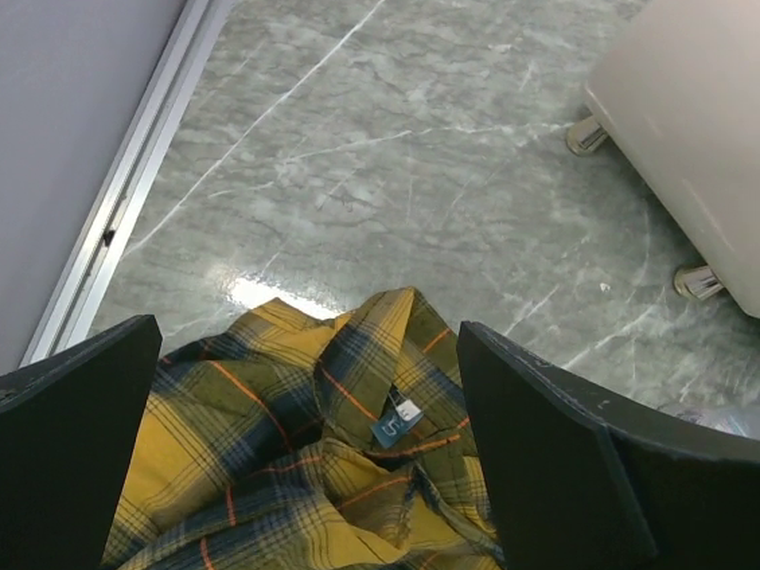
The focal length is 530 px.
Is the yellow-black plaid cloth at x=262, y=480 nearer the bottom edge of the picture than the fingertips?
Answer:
Yes.
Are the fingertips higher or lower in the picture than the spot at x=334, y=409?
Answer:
Higher.
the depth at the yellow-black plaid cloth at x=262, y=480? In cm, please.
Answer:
25.1 centimeters.
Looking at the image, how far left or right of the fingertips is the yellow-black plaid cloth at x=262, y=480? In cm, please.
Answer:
Left 2.5 centimeters.
